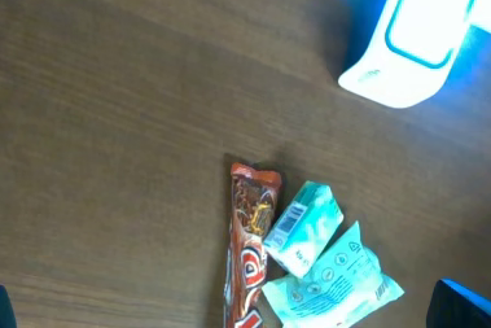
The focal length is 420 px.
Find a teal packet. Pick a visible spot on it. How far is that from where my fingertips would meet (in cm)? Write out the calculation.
Where the fingertips would meet: pixel (220, 307), depth ≈ 9.5 cm
Teal packet: pixel (321, 301), depth ≈ 37.4 cm
Ahead = object depth − fingertip depth = 37.4 − 9.5 = 27.9 cm
Right of the fingertips ≈ 8.8 cm
Down from the fingertips ≈ 9.4 cm
Distance = √(ahead² + right² + down²) = √(27.9² + 8.8² + 9.4²) = 30.7 cm
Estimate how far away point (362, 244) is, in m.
0.40
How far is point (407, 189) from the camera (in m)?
0.46
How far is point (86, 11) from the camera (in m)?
0.37
